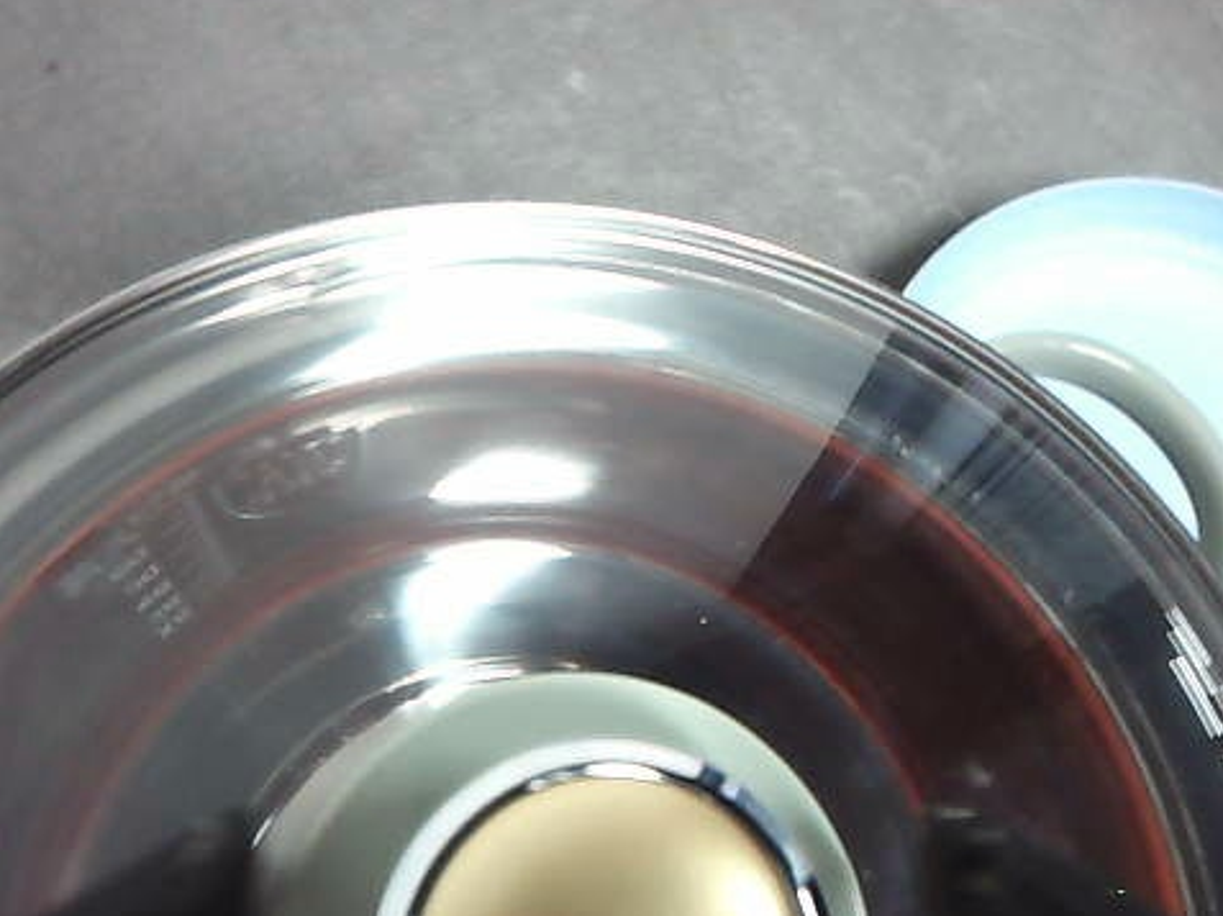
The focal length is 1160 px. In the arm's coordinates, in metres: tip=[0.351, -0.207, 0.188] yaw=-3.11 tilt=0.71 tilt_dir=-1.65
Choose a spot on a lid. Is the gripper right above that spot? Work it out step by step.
Lid: pixel (380, 527)
Spot straight below the gripper: (590, 839)
Gap right in the picture ≈ -0.029 m
Gap up in the picture ≈ 0.054 m
Picture right, in the arm's axes = (cos(yaw), sin(yaw)) = (cos(-3.11), sin(-3.11)) = (-1.000, -0.032)
Picture up, in the arm's axes = (-sin(yaw), cos(yaw)) = (0.032, -1.000)
Move = gap right × picture right + gap up × picture up = -0.029 × (-1.000, -0.032) + 0.054 × (0.032, -1.000) = (0.031, -0.053) m
New position = tip + move = (0.351, -0.207) + (0.031, -0.053) = (0.382, -0.260) m
Distance to move = √(0.031² + (-0.053)²) = 0.061 m
Lined up (within 0.02 m)? 0.061 ≥ 0.02, so no
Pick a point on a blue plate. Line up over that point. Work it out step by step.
Blue plate: pixel (1201, 283)
Spot straight below the gripper: (590, 839)
Gap right in the picture ≈ 0.215 m
Gap up in the picture ≈ 0.204 m
Picture right, in the arm's axes = (cos(yaw), sin(yaw)) = (cos(-3.11), sin(-3.11)) = (-1.000, -0.032)
Picture up, in the arm's axes = (-sin(yaw), cos(yaw)) = (0.032, -1.000)
Move = gap right × picture right + gap up × picture up = 0.215 × (-1.000, -0.032) + 0.204 × (0.032, -1.000) = (-0.208, -0.211) m
New position = tip + move = (0.351, -0.207) + (-0.208, -0.211) = (0.143, -0.418) m
Distance to move = √((-0.208)² + (-0.211)²) = 0.296 m
Lined up before moving (within 0.02 m)? 0.296 ≥ 0.02, so no
